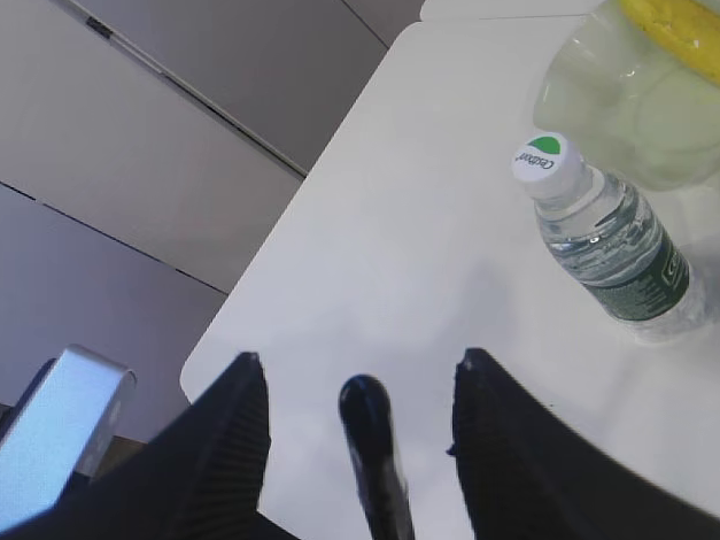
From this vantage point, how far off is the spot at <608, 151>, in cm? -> Depth: 46.6 cm.
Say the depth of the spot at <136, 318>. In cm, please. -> The depth is 144.2 cm.
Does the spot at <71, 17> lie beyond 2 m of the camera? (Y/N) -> N
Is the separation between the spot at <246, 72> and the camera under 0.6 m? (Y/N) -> N
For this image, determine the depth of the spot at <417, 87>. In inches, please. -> The depth is 28.8 in.
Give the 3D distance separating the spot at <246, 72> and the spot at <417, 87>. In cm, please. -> About 66.5 cm, straight-line.
